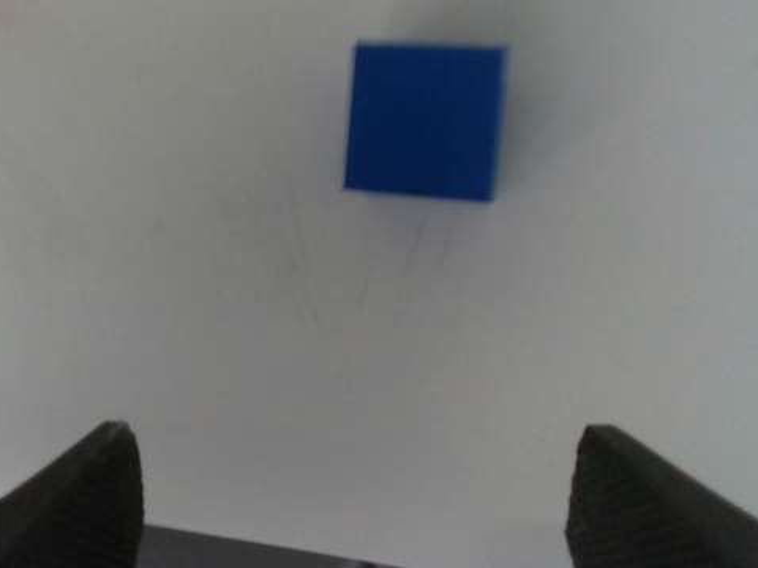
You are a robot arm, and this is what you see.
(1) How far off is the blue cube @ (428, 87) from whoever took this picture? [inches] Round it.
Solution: 10
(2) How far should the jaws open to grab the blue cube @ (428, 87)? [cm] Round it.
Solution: 5
